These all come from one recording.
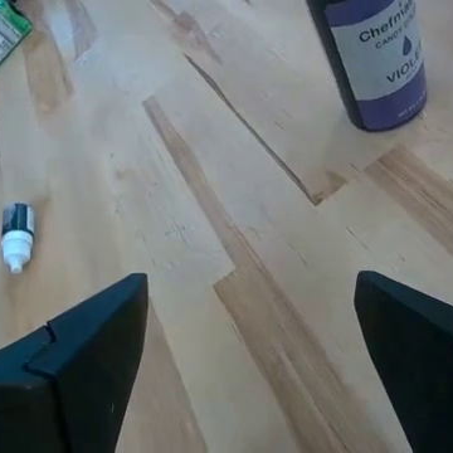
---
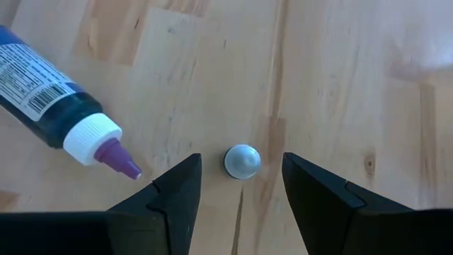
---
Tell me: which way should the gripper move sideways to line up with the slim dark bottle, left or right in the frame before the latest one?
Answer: Right.
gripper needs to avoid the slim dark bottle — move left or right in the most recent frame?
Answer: Right.
